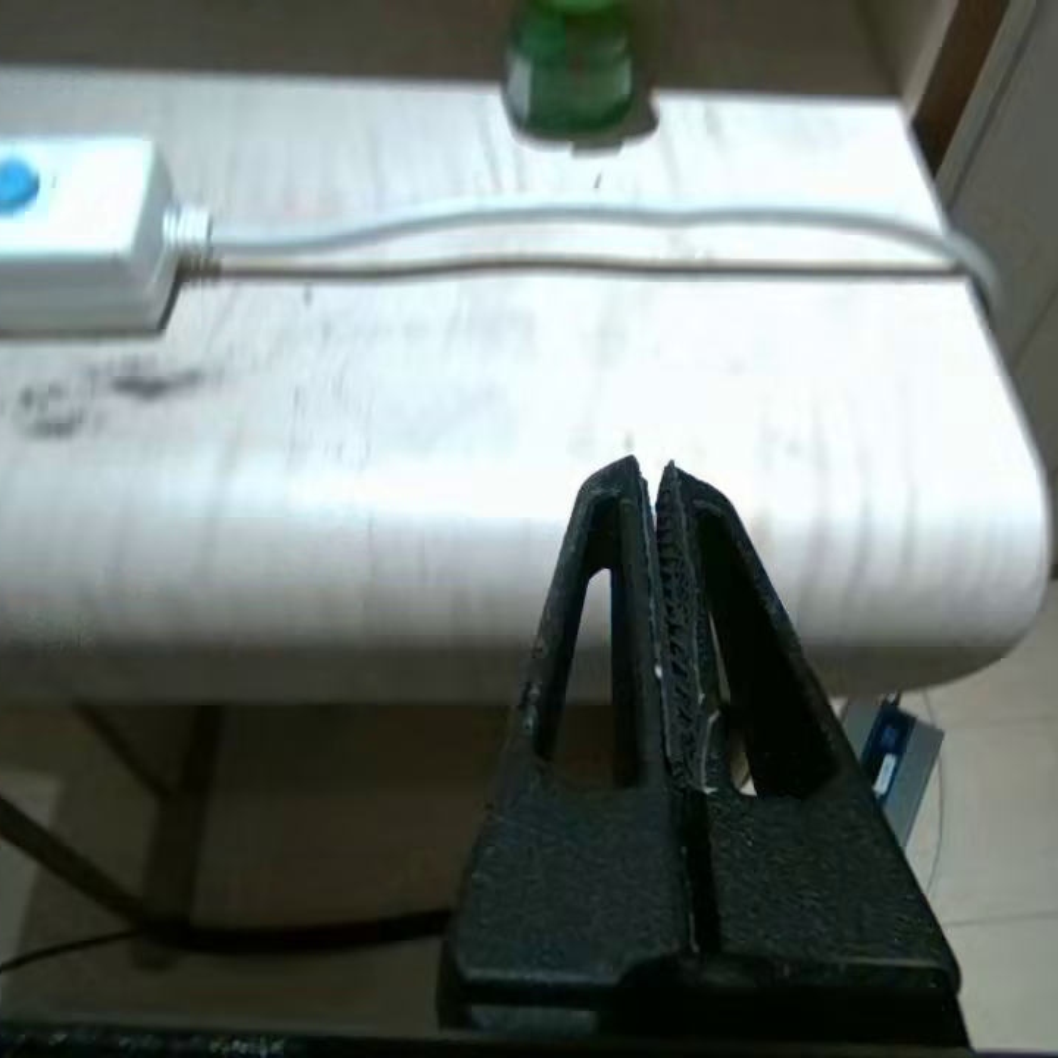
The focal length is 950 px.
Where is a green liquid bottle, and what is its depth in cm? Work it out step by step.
Pixel: (569, 49)
Edge pixels: (509, 69), (632, 69)
Span in the image = 632 − 509 = 123 px
Actual span ≈ 4.2 cm
Depth = focal length × actual span / span in the image = 950 × 4.2 / 123 = 32.4 cm
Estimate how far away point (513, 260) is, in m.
0.30
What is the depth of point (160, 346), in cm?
28.0
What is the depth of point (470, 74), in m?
0.34
